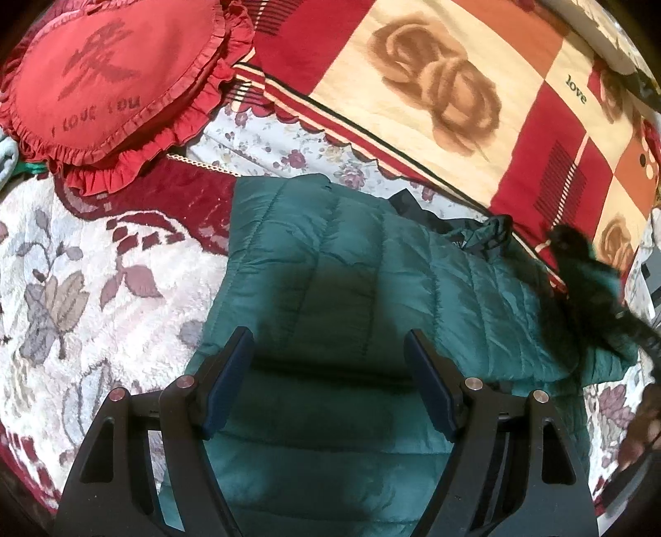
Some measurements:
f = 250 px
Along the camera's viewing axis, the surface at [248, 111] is 27.3 cm out.
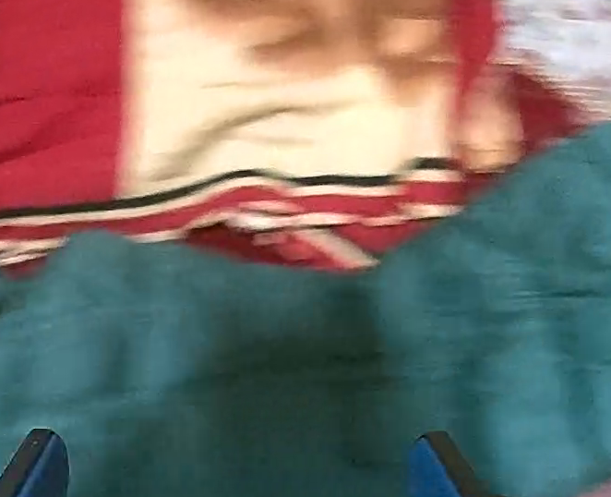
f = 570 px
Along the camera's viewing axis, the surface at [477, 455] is 20.0 cm out.
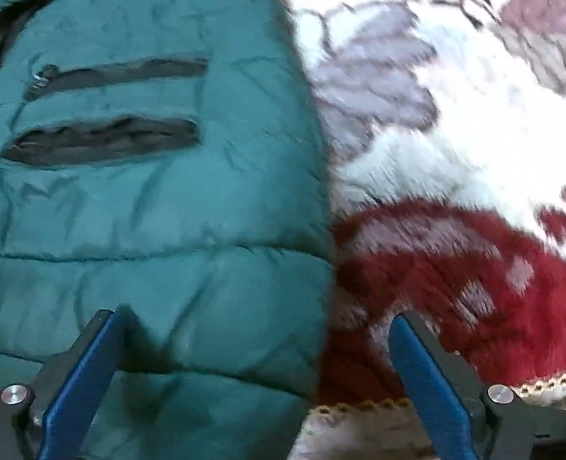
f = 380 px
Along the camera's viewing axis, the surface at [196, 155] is 13.9 cm out.
